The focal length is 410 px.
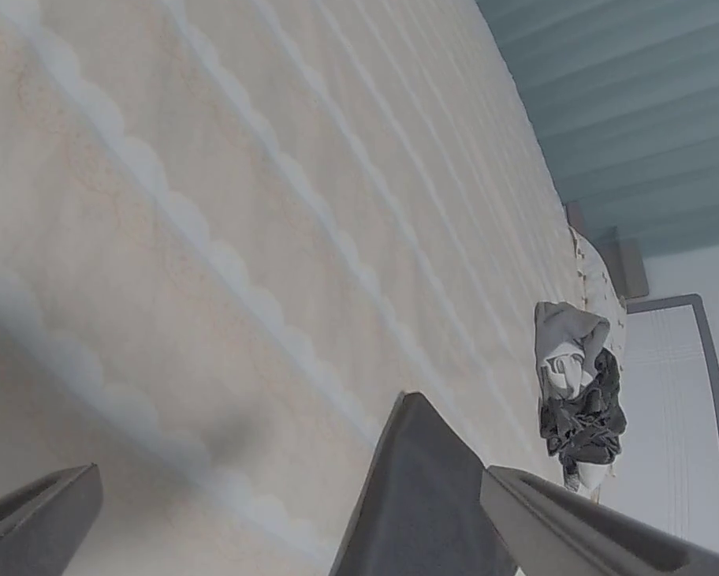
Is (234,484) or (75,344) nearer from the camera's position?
(75,344)

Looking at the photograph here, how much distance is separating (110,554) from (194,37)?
235 mm

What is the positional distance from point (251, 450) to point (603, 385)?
0.679 metres

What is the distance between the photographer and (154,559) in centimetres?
12.3

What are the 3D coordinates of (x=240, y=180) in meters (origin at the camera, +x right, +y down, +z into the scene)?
(-0.058, -0.053, 0.192)

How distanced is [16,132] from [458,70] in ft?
2.067

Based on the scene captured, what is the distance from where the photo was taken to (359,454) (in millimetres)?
238

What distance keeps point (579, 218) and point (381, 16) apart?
164.9 cm

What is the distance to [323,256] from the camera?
238mm

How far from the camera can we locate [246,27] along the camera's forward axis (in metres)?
0.212

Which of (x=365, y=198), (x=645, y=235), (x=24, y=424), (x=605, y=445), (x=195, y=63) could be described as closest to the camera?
(x=24, y=424)

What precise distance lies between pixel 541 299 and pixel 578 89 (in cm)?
106.2

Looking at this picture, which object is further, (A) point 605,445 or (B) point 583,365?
(A) point 605,445

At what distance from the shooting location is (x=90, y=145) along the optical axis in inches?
5.04

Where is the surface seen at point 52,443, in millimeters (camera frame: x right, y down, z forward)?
(-96, 51, 102)

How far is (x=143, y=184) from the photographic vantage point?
0.146 meters

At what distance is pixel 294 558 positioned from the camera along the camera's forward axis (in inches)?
7.14

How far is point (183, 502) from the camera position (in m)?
0.138

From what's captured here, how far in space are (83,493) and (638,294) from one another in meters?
1.959

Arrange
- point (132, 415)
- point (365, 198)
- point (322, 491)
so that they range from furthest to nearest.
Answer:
point (365, 198) > point (322, 491) > point (132, 415)

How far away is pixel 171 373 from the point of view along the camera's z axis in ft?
0.477

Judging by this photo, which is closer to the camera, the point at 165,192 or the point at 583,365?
the point at 165,192

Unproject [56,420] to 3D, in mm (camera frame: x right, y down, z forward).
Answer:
(-95, 44, 105)
